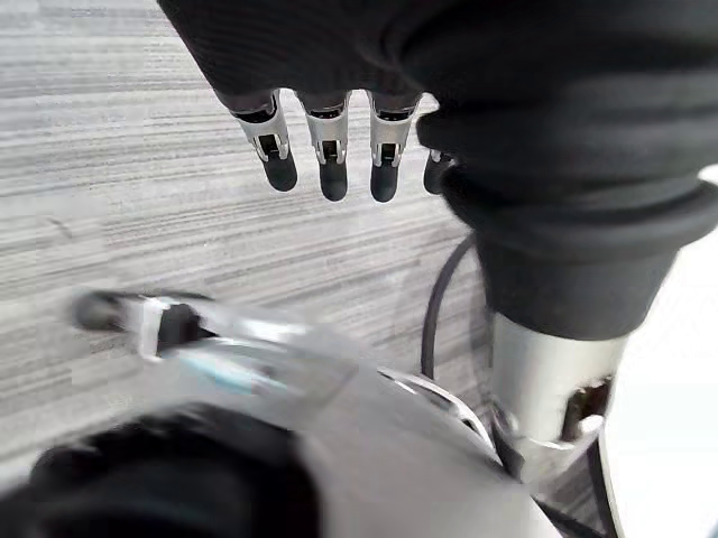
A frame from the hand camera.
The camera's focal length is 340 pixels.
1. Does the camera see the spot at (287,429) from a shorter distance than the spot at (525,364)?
no
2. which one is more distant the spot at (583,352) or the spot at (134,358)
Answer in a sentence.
The spot at (134,358) lies farther out.
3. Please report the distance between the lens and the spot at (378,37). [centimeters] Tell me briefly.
Around 5.9 cm.
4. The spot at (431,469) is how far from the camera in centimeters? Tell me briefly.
11.5 cm.
